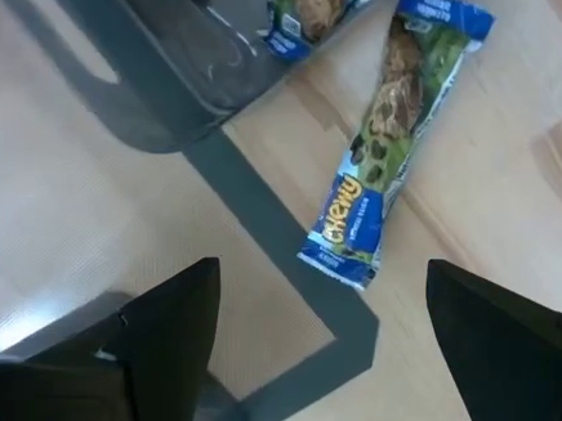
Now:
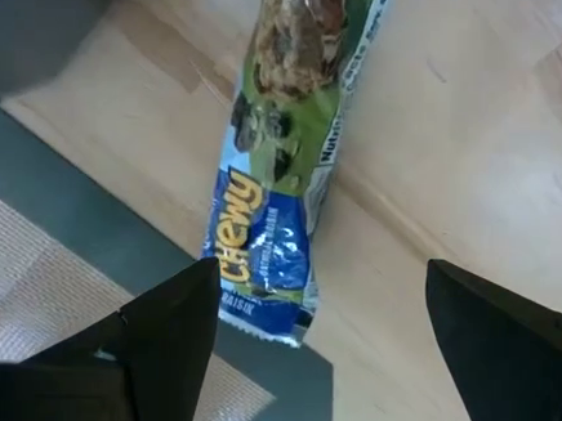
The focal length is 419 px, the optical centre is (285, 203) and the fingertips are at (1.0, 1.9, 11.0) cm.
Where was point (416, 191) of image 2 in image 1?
[448, 207]
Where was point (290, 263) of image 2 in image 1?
[369, 234]
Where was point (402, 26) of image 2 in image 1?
[452, 111]
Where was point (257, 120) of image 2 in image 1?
[366, 149]
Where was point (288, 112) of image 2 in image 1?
[384, 146]
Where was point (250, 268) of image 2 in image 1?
[344, 234]
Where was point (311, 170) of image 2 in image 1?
[391, 181]
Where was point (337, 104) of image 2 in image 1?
[410, 147]
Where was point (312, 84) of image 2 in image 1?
[400, 134]
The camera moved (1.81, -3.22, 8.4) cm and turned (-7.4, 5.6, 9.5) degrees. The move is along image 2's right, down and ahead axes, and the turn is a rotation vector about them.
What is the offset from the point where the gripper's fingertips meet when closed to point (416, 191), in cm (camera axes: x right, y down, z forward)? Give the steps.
In image 1: (448, 207)
Lens distortion: small
With the camera's turn undone = (448, 207) rotated by (7.4, -5.6, -9.5) degrees = (398, 130)
Disparity in y = 130 - 191 = -61 px
Pixels from centre = 130 - 203 = -73 px
Depth = (focal length * move down - pixels from centre * move ahead) / disparity = (419 * (-3.22) - (-73) * 8.4) / (-61) = (-1349.18 - (-613.2)) / (-61) = -735.98 / (-61) = 12.1 cm
Right of the camera = (x - centre x) * depth / focal length = (416 - 285) * 12.1 / 419 = 3.8 cm
Down from the camera = (y - centre y) * depth / focal length = (191 - 203) * 12.1 / 419 = -0.3 cm
Offset = (right, down, depth) - fingertips = (3.8, -0.3, 12.1) - (1.0, 1.9, 11.0) = (2.8, -2.2, 1.1) cm
Between the fingers? no
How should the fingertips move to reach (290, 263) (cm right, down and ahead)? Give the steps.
In image 1: (369, 234)
Lens distortion: small
With the camera's turn undone = (369, 234) rotated by (7.4, -5.6, -9.5) degrees = (327, 169)
Disparity in y = 169 - 263 = -94 px
Pixels from centre = 169 - 203 = -34 px
Depth = (focal length * move down - pixels from centre * move ahead) / disparity = (419 * (-3.22) - (-34) * 8.4) / (-94) = (-1349.18 - (-285.6)) / (-94) = -1063.58 / (-94) = 11.3 cm
Right of the camera = (x - centre x) * depth / focal length = (290 - 285) * 11.3 / 419 = 0.1 cm
Down from the camera = (y - centre y) * depth / focal length = (263 - 203) * 11.3 / 419 = 1.6 cm
Offset = (right, down, depth) - fingertips = (0.1, 1.6, 11.3) - (1.0, 1.9, 11.0) = (-0.9, -0.3, 0.3) cm
Between the fingers? yes
